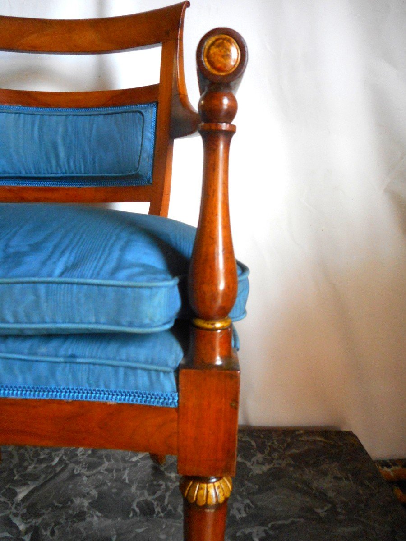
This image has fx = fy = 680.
Query: How far from the camera would you say the armrest is? Roughly is fine. Tell me briefly.
Result: Roughly 57 centimetres from the viewpoint.
Query: Where along the depth axis is the arm support post seen at (x=213, y=275), counting from the camera? Roughly is fine. Tell me briefly.
Result: Somewhere near 57 centimetres.
Query: Next: overall length of the gilded palmette foot. Roughly is fine. Answer in a sentence.
Result: I'd guess 5 centimetres.
